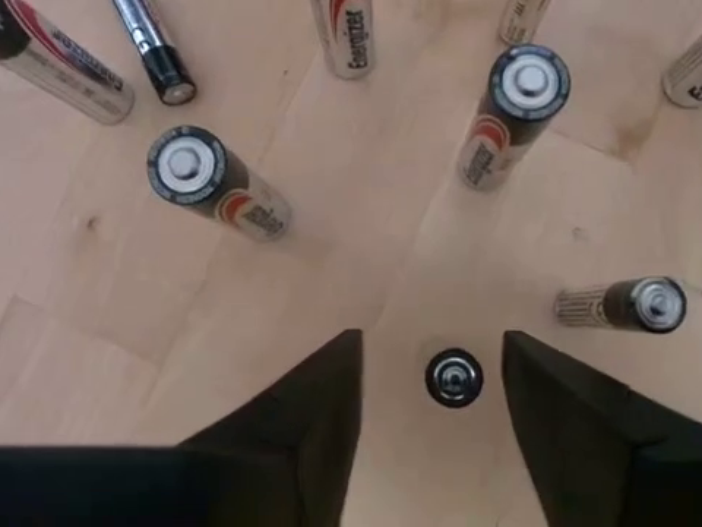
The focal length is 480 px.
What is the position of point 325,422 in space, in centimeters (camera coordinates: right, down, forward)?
(-0.3, 2.2, 6.7)

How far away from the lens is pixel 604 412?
0.064 m

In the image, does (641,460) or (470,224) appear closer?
(641,460)

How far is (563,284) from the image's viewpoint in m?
0.118

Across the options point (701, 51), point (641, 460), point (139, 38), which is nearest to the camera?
point (641, 460)

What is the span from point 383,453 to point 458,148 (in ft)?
0.269

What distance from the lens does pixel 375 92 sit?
0.130m

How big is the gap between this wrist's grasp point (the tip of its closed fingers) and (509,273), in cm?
3.0

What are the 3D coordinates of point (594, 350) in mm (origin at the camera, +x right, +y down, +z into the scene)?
(63, 22, 116)

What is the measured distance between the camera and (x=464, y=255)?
0.122 m

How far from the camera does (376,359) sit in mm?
122

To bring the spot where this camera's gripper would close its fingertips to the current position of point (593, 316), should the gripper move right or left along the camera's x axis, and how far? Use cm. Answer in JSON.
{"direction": "right", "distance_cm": 3.0}

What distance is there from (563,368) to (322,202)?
0.074m

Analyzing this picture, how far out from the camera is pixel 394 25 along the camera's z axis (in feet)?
0.432

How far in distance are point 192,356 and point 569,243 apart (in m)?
0.103

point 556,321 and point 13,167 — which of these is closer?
point 556,321

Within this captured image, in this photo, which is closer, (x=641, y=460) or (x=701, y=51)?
(x=641, y=460)

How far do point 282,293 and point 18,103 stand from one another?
9.3 centimetres

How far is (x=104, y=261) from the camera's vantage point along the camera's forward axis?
13.4cm

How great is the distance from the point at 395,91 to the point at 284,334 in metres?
0.072

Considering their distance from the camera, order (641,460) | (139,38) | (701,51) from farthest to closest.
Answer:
(139,38) → (701,51) → (641,460)

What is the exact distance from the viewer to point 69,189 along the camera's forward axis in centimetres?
13.8

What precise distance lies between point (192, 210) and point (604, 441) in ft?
0.253

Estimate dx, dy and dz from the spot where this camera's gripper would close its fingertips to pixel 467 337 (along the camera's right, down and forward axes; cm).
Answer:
(0.9, -0.1, 1.2)

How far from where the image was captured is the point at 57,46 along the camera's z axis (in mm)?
111

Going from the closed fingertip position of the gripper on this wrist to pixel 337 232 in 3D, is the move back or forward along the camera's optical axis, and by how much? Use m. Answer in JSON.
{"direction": "forward", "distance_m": 0.020}

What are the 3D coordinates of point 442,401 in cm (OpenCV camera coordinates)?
(1.6, 2.4, 8.0)
